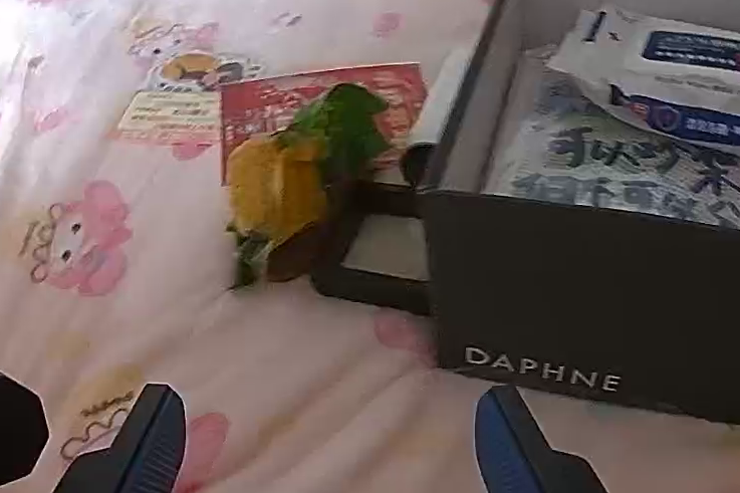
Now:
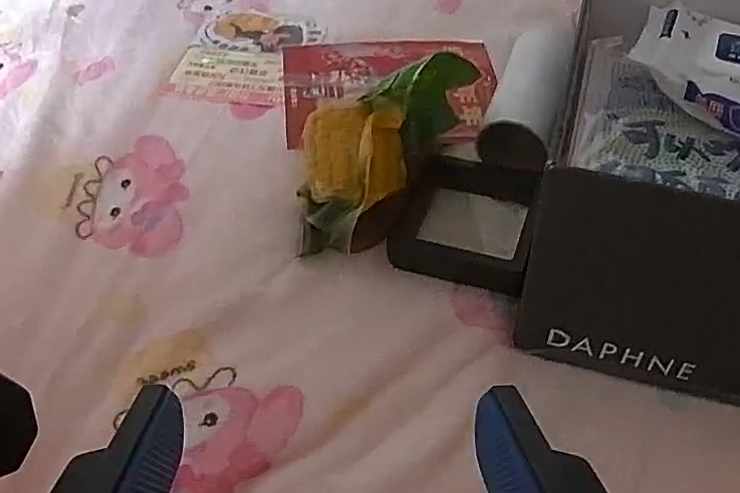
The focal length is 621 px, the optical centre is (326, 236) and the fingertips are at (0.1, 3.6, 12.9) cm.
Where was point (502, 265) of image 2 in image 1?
[419, 287]
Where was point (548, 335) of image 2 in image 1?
[466, 354]
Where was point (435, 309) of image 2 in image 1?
[358, 332]
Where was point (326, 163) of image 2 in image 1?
[246, 199]
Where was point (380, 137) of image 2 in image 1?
[293, 170]
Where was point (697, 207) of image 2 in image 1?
[605, 218]
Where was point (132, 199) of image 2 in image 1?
[81, 242]
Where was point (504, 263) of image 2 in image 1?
[421, 285]
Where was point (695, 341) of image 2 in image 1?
[620, 353]
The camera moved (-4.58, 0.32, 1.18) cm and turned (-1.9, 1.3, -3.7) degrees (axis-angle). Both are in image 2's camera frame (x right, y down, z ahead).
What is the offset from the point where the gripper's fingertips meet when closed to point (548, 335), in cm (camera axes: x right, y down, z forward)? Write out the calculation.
Same point in image 1: (466, 354)
Lens distortion: too large to triangulate
Depth ≈ 26.1 cm
Right of the camera ≈ 9.9 cm
Down from the camera ≈ 4.4 cm
Offset = (right, down, depth) − fingertips = (9.9, 4.4, 26.1) − (0.1, 3.6, 12.9) = (9.8, 0.8, 13.2) cm
Between the fingers? no
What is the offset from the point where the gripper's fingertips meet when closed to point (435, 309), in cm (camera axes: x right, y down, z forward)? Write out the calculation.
Same point in image 1: (358, 332)
Lens distortion: small
Without the rotation = (358, 332) rotated by (1.9, -1.3, 3.7) degrees = (338, 312)
Parallax in x = 338 − 435 = -97 px
Pixels from centre = 338 − 326 = 12 px
Depth = (focal length × move right − pixels from centre × move ahead) / parallax = (621 × (-4.58) − 12 × 1.18) / (-97) = (-2844.18 − 14.16) / (-97) = -2858.34 / (-97) = 29.5 cm
Right of the camera = (x − centre x) × depth / focal length = (435 − 326) × 29.5 / 621 = 5.2 cm
Down from the camera = (y − centre y) × depth / focal length = (309 − 236) × 29.5 / 621 = 3.5 cm
Offset = (right, down, depth) − fingertips = (5.2, 3.5, 29.5) − (0.1, 3.6, 12.9) = (5.1, -0.1, 16.6) cm
Between the fingers? no
